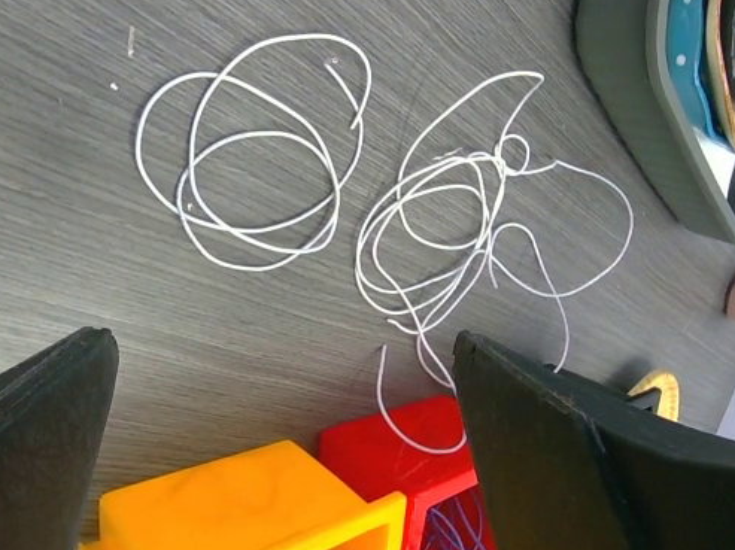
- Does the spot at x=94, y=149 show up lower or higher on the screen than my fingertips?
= higher
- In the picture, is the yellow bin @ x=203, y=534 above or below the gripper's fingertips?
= below
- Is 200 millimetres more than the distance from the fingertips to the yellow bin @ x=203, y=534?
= yes
